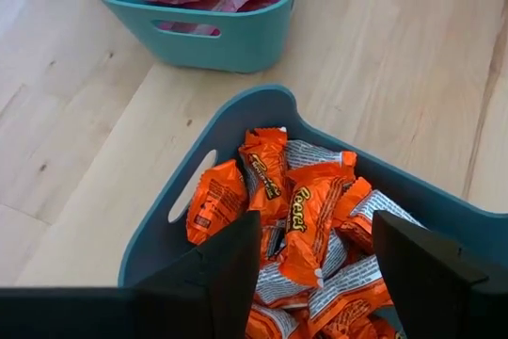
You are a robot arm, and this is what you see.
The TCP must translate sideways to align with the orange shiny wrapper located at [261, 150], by 3.0 centimetres to the left.
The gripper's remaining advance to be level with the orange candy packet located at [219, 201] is 6.0 centimetres.
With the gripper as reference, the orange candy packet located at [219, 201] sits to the left.
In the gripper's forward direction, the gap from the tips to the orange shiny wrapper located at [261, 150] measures 9.6 centimetres.
